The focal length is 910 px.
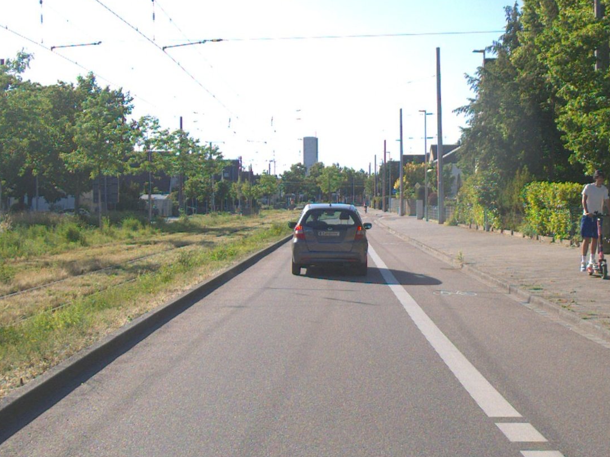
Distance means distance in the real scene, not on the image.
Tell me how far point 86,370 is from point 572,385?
13.8 ft

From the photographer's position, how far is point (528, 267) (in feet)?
62.4

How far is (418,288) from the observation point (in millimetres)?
16132

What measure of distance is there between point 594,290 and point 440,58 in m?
51.5

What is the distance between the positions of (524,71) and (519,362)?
32.7 m

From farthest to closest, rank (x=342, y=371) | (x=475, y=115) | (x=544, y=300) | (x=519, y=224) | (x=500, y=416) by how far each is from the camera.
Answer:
(x=475, y=115) → (x=519, y=224) → (x=544, y=300) → (x=342, y=371) → (x=500, y=416)

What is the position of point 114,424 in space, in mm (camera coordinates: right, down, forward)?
(-1308, 1281, 6326)

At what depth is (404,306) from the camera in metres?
13.4

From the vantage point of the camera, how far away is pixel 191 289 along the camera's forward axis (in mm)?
14364

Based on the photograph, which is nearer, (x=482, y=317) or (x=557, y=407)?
(x=557, y=407)

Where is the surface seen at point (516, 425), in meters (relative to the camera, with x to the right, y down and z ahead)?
(1.46, 1.30, 6.22)

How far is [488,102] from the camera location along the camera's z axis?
39472 mm

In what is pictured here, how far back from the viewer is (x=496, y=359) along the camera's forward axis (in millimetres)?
8909

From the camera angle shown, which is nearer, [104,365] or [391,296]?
[104,365]

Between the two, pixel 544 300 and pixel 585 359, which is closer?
pixel 585 359

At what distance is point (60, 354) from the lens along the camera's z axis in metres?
8.32

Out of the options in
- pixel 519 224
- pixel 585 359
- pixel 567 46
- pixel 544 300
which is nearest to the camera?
pixel 585 359

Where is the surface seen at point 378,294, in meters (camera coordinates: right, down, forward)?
(1.22, 1.04, 15.06)

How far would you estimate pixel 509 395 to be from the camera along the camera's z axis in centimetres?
721

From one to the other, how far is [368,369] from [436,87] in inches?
2260

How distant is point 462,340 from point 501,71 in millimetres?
30550

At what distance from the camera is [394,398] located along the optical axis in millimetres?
7146

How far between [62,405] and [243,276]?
11535 millimetres
